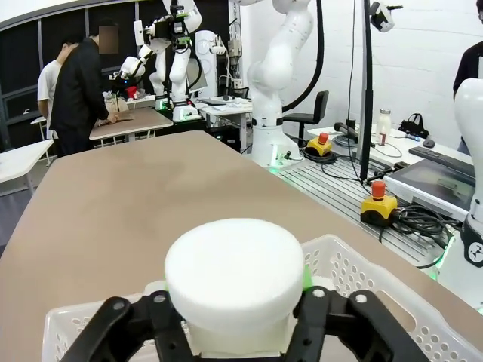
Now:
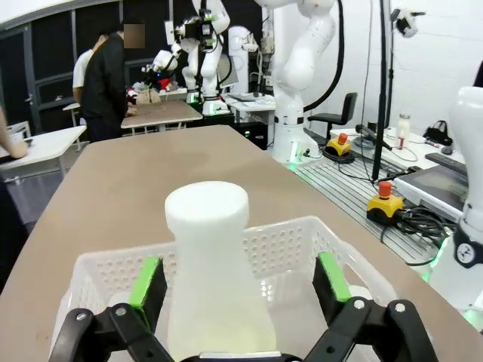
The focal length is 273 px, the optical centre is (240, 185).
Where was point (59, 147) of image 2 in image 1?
[26, 164]
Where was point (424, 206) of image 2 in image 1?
[418, 203]
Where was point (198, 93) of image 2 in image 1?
[166, 99]
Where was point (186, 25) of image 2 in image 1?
[156, 23]
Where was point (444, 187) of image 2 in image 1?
[433, 181]
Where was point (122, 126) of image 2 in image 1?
[90, 137]
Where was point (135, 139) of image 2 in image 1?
[107, 150]
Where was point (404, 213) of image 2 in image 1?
[400, 212]
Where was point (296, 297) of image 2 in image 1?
hidden
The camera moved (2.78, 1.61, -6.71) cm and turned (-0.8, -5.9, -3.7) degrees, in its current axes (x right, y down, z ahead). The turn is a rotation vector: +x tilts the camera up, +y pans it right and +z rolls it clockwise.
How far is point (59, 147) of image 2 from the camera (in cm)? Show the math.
In image 1: (26, 164)
Lens distortion: too large to triangulate
Depth ≈ 102.3 cm
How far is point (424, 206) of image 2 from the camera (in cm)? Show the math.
In image 1: (418, 203)
Lens distortion: too large to triangulate
Depth ≈ 70.0 cm
